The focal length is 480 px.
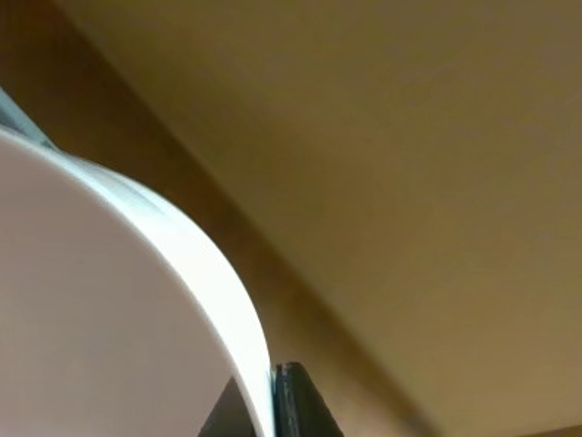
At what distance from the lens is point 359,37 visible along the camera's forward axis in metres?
0.425

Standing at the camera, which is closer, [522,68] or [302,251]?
[522,68]

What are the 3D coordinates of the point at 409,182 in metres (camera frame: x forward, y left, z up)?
(0.478, -0.117, 0.036)

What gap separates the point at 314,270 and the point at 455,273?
6.27 inches

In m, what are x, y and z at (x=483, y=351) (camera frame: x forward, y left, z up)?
(0.554, -0.218, -0.151)

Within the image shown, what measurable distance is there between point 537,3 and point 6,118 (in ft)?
1.269

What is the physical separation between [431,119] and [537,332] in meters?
0.261

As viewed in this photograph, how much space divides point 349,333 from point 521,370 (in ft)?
0.644

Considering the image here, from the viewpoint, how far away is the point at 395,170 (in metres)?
0.477

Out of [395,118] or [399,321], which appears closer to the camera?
[395,118]

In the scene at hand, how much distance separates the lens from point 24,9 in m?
0.470

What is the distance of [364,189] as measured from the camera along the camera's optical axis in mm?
499

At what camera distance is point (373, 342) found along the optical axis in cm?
60.2

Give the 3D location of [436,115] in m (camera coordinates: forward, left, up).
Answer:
(0.437, -0.131, 0.094)

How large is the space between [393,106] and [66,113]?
0.313 meters

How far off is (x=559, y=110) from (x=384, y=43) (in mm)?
155

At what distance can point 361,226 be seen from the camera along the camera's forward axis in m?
0.523

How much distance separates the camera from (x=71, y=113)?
1.487 feet

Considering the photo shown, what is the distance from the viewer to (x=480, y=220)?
0.474 m

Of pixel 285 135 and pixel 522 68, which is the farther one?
pixel 285 135

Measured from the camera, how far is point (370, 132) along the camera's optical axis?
46.6 centimetres
